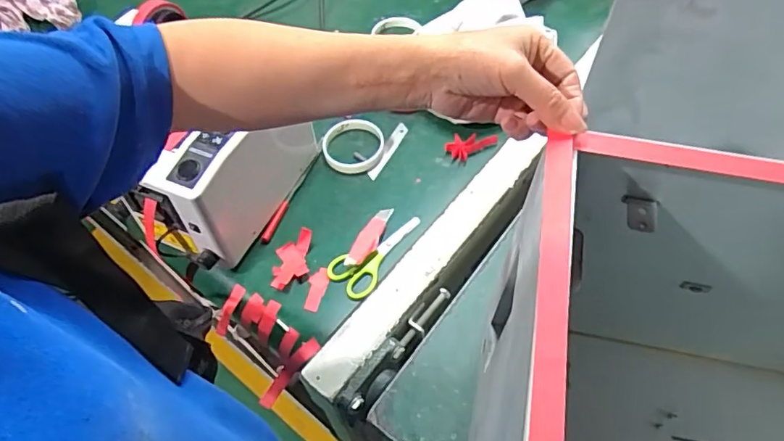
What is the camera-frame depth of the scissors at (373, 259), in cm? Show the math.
Edge pixels: (327, 270), (420, 221)
True span across the view ≈ 12.7 cm
Apparent span = √((420 − 327)² + (270 − 221)²) = 105 px
Focal length ≈ 540 px
Distance from the camera = focal length × true span / apparent span = 540 × 12.7 / 105 = 65.3 cm
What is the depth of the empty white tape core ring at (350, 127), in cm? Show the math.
Edge pixels: (320, 146), (384, 146)
True span across the view ≈ 8.7 cm
Apparent span = 384 − 320 = 64 px
Distance from the camera = focal length × true span / apparent span = 540 × 8.7 / 64 = 73.4 cm
